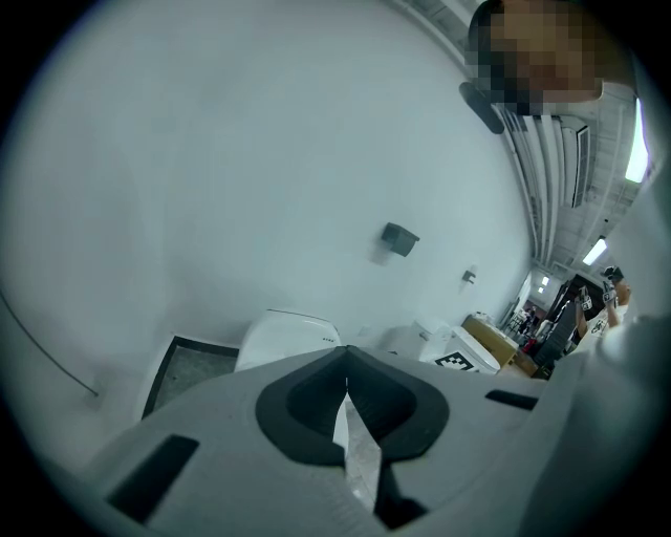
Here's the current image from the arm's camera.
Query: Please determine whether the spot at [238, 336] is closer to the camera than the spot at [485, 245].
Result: Yes.
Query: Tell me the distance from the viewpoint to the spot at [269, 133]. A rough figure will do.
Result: About 491 mm.
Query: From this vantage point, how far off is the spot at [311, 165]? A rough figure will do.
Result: About 601 mm.
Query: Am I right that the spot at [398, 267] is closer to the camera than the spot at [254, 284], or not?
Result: No.
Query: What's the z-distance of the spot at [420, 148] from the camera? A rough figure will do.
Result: About 702 mm.
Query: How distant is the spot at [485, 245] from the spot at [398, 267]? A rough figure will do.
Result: About 1196 mm.
